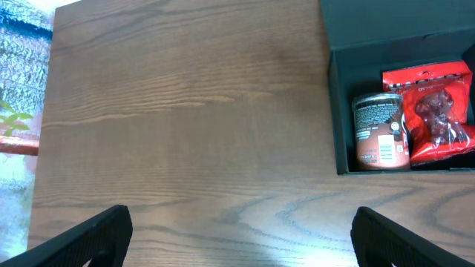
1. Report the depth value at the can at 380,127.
That's 32 cm.
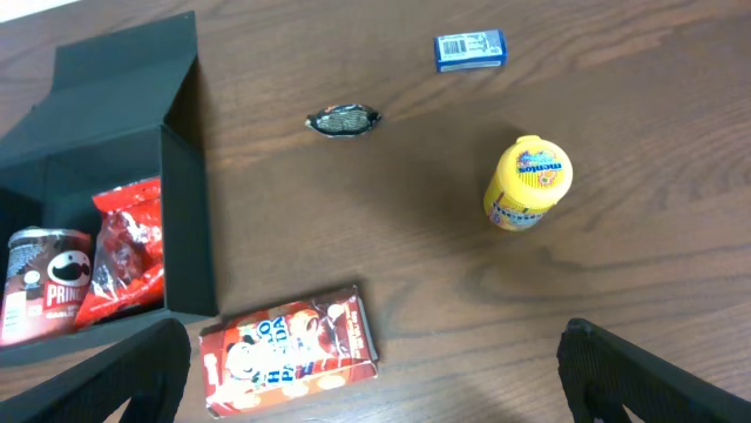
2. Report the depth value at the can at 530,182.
That's 29 cm.
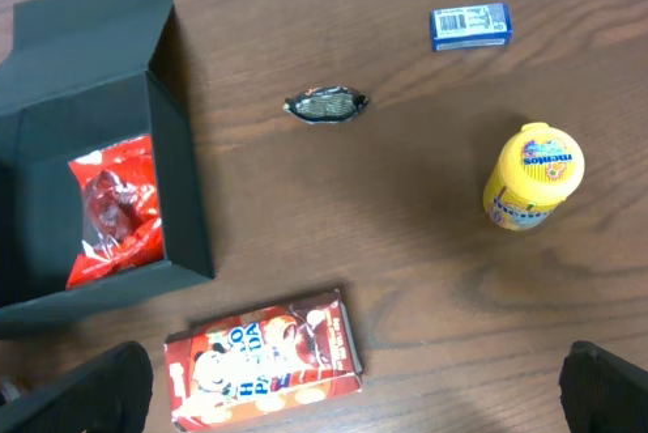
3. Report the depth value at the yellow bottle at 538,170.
That's 29 cm.
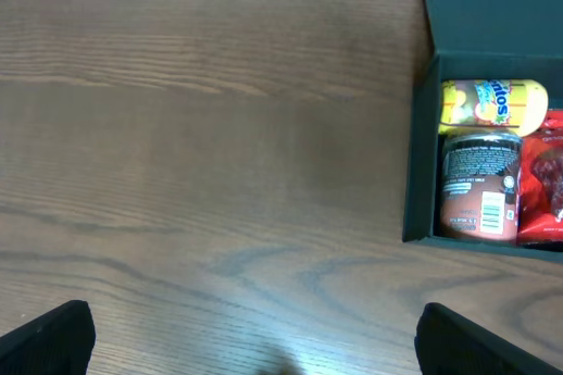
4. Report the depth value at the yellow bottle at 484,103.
That's 35 cm.
